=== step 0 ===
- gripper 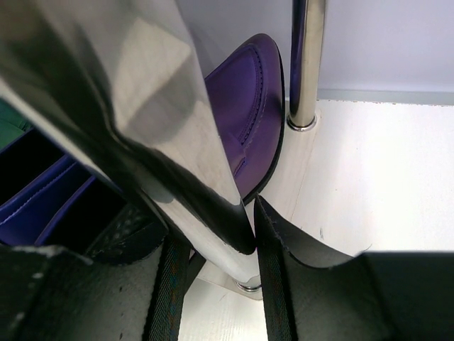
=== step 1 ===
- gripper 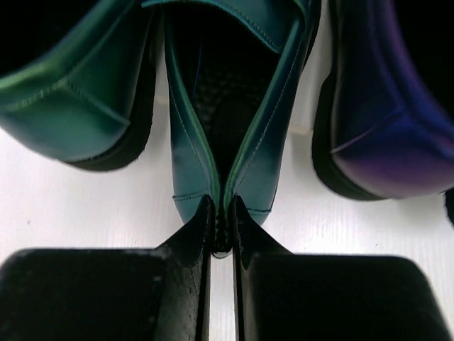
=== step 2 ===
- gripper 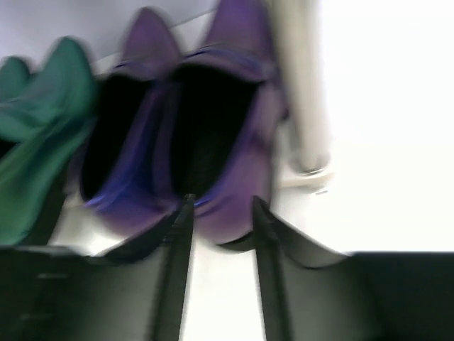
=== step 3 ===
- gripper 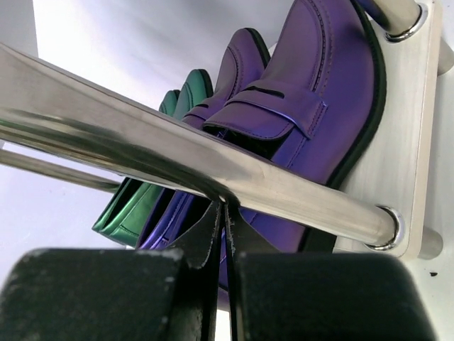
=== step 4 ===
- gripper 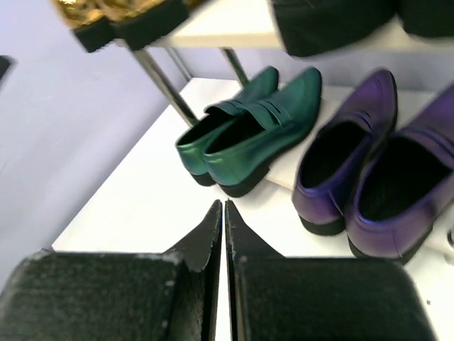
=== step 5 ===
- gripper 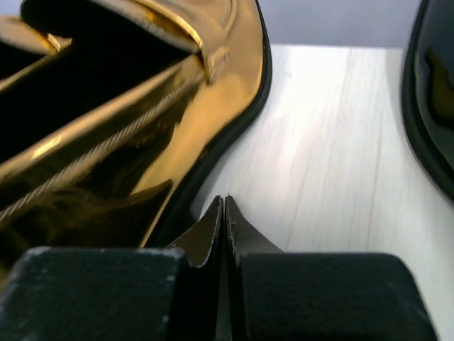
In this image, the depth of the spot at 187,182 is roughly 13 centimetres.
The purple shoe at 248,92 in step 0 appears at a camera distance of 24 centimetres.
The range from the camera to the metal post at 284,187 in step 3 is 13 centimetres.
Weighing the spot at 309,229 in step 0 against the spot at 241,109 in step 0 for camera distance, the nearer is the spot at 241,109 in step 0.
